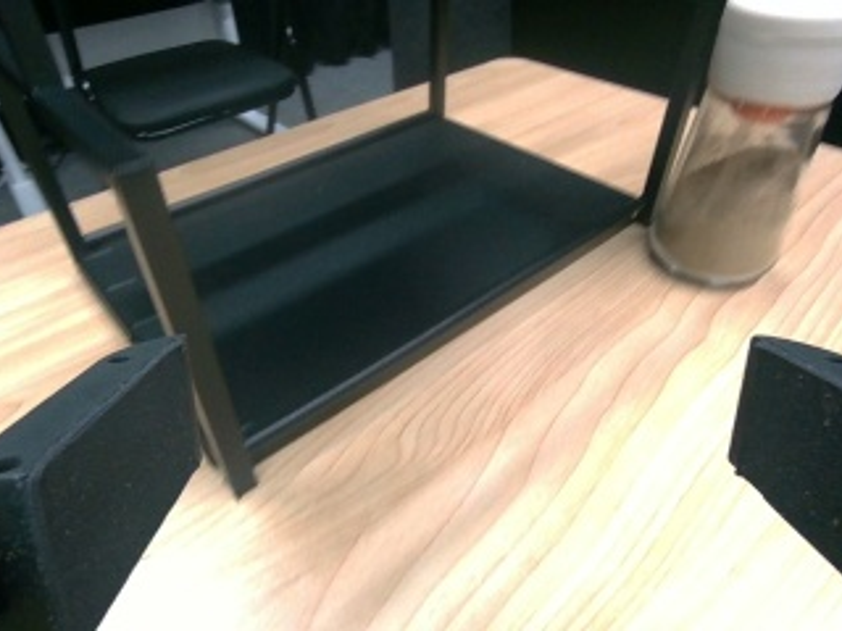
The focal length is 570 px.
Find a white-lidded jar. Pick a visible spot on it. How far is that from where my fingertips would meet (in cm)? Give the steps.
Where the fingertips would meet: at (462, 353), depth ≈ 11.4 cm
White-lidded jar: at (751, 145), depth ≈ 21.2 cm
Forward = object depth - fingertip depth = 21.2 - 11.4 = 9.8 cm
Right of the fingertips ≈ 11.7 cm
Down from the fingertips ≈ -7.1 cm
Straight-line distance = sqrt(forward^2 + right^2 + down^2) = sqrt(9.8^2 + 11.7^2 + (-7.1)^2) = 16.8 cm
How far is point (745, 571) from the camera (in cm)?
15.2
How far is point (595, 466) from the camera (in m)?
0.178
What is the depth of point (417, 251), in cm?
25.9
